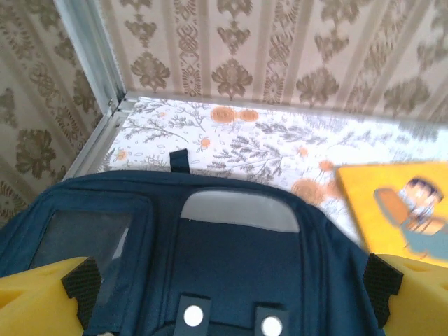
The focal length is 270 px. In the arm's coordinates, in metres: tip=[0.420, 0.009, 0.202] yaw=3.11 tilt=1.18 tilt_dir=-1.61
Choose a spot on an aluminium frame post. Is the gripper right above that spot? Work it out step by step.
Aluminium frame post: pixel (91, 56)
Spot straight below the gripper: below the picture
Error right in the picture ≈ -0.214 m
Error up in the picture ≈ 0.378 m
Picture right, in the arm's axes = (cos(yaw), sin(yaw)) = (cos(3.11), sin(3.11)) = (-1.000, 0.032)
Picture up, in the arm's axes = (-sin(yaw), cos(yaw)) = (-0.032, -1.000)
Move = error right * picture right + error up * picture up = -0.214 * (-1.000, 0.032) + 0.378 * (-0.032, -1.000) = (0.202, -0.385) m
Goal = tip + move = (0.420, 0.009) + (0.202, -0.385) = (0.622, -0.376) m
Length of the move = sqrt(0.202^2 + (-0.385)^2) = 0.435 m
Lined up (within 0.02 m)? 0.435 >= 0.02, so no
